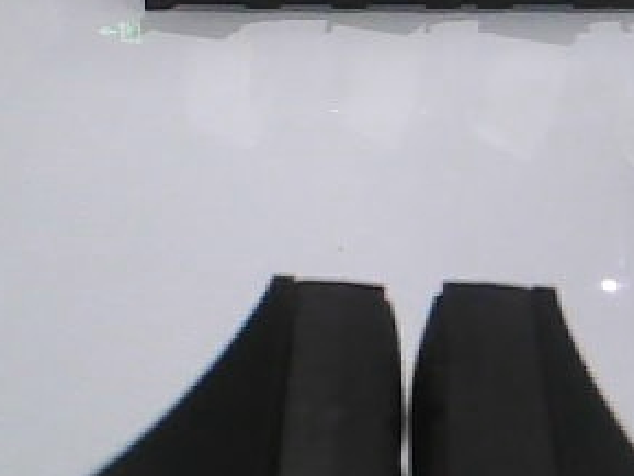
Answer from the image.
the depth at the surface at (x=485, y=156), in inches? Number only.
20.2
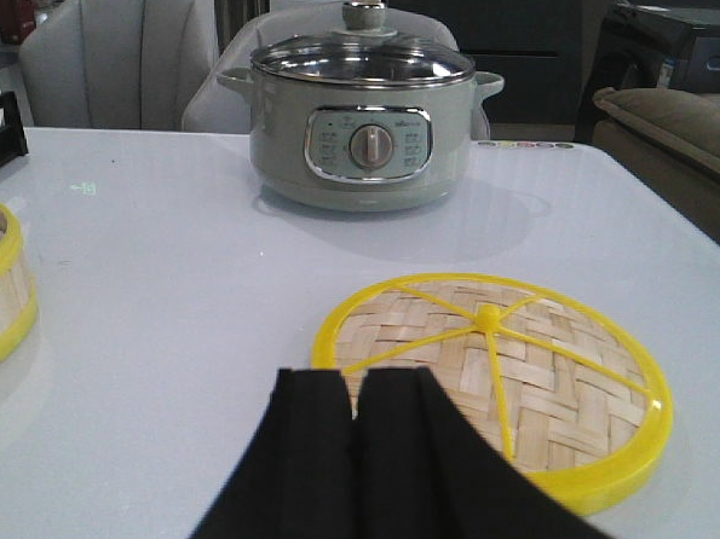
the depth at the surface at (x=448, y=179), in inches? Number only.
24.2
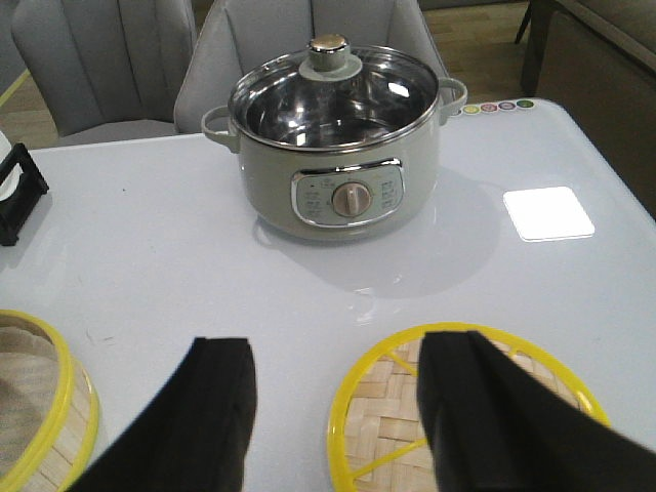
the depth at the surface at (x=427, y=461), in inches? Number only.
14.6
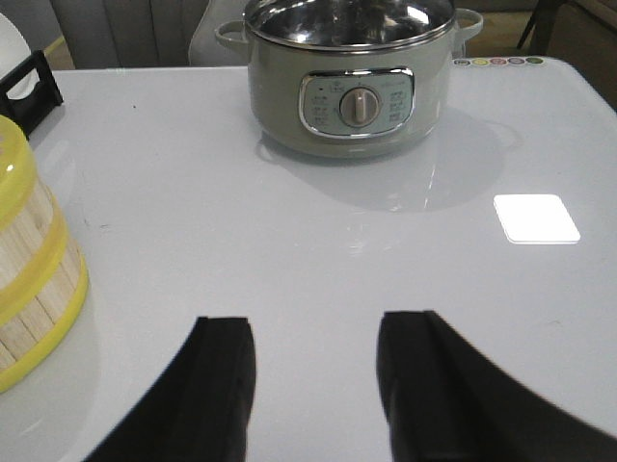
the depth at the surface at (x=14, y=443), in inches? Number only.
12.7
